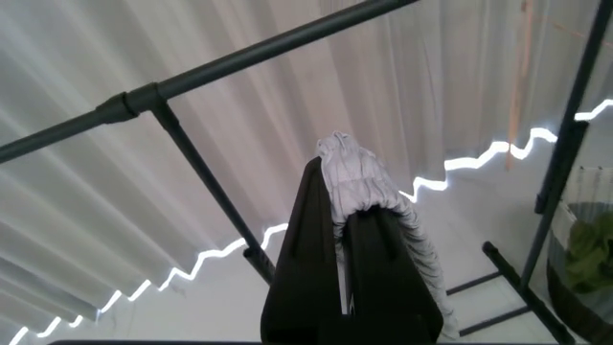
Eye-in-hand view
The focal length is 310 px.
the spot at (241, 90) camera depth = 1.138 m
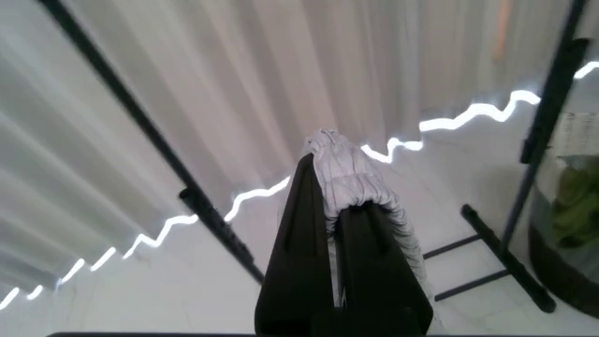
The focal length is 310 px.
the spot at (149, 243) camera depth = 1.504 m
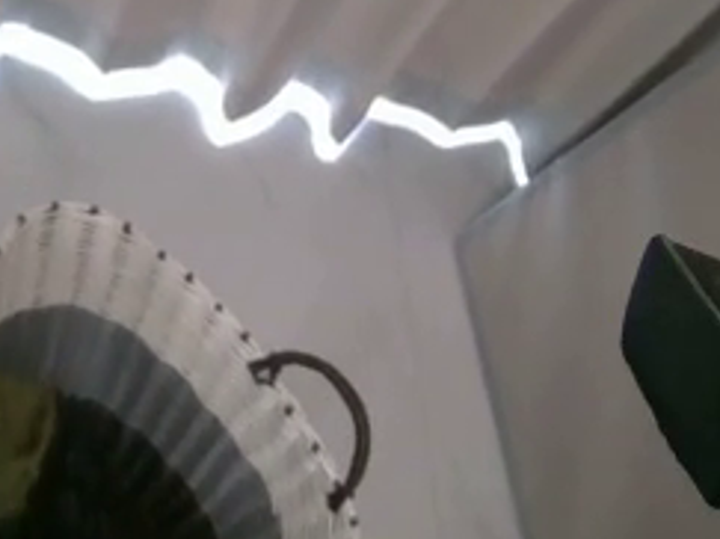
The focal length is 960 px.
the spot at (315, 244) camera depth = 1.492 m
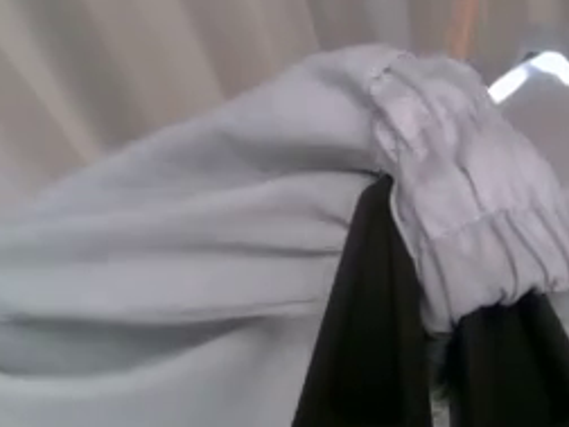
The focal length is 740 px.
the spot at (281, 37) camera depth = 1.332 m
